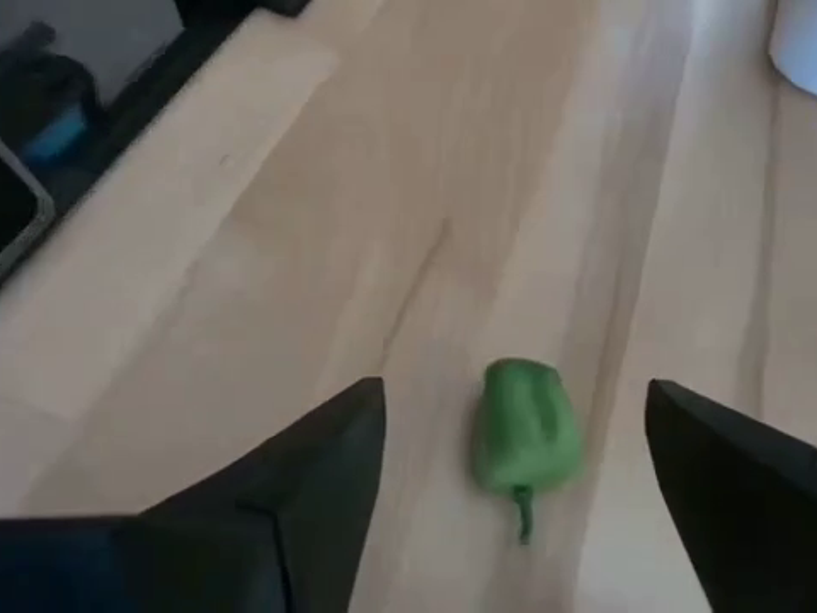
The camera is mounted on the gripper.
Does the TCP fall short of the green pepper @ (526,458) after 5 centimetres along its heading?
No
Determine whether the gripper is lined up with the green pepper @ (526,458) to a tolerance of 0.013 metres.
No
